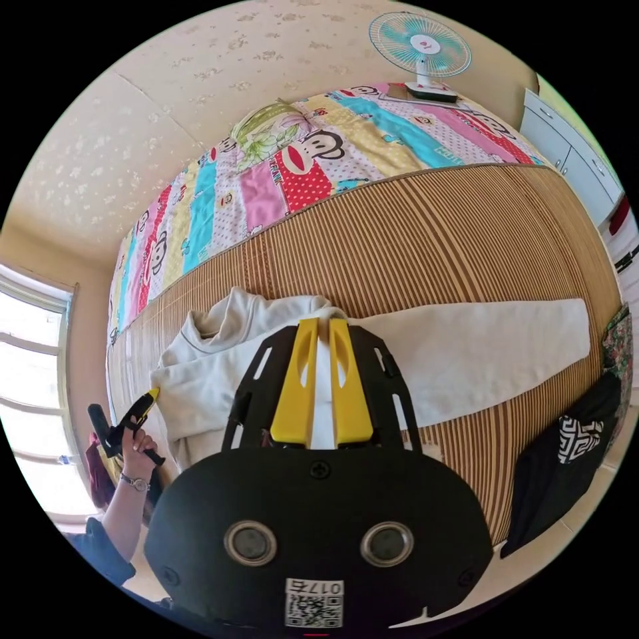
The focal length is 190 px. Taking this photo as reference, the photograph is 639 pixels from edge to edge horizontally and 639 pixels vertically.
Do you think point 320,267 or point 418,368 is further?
point 320,267

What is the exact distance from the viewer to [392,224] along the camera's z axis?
270 millimetres

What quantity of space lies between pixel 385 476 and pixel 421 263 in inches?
11.08

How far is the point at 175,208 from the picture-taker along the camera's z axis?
1.845 ft

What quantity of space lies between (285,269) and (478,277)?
0.319 meters

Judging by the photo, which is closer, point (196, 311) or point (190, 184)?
point (196, 311)

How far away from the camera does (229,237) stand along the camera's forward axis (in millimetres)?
400

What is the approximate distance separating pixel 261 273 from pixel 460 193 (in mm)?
419

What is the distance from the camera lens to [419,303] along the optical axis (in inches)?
9.45

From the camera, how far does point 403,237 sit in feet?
0.857

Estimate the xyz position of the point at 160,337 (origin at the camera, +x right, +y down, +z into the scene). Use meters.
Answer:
(-0.450, 0.031, 0.415)

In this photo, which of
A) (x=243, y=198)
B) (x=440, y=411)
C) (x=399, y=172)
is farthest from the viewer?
(x=243, y=198)

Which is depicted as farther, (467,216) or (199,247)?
(199,247)

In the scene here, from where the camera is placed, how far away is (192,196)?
1.741ft

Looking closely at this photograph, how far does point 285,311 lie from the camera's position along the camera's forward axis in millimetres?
282

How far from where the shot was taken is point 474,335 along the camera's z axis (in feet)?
0.657

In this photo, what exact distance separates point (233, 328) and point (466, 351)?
0.356 m

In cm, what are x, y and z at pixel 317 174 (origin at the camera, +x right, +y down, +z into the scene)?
(-0.5, -35.1, 35.2)

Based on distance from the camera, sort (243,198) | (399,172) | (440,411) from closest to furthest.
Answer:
(440,411)
(399,172)
(243,198)

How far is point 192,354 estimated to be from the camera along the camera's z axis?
32.1cm

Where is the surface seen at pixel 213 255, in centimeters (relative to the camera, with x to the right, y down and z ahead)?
(-26.2, -17.6, 40.4)

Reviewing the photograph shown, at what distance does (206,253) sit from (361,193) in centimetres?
40.1

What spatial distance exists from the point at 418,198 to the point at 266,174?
1.348 ft
